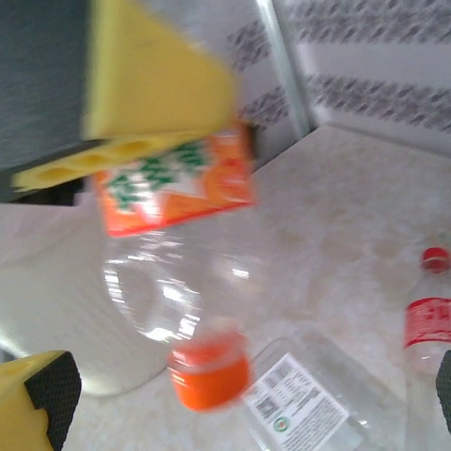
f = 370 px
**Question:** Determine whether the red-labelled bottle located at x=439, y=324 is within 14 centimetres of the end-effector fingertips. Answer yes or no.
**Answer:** no

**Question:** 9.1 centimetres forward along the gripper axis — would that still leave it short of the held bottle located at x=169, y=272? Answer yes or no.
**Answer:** no

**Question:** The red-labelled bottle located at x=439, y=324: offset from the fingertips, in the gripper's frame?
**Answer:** right 15.8 centimetres, down 14.1 centimetres, forward 18.2 centimetres

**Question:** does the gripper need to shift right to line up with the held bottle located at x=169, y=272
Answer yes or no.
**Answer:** no

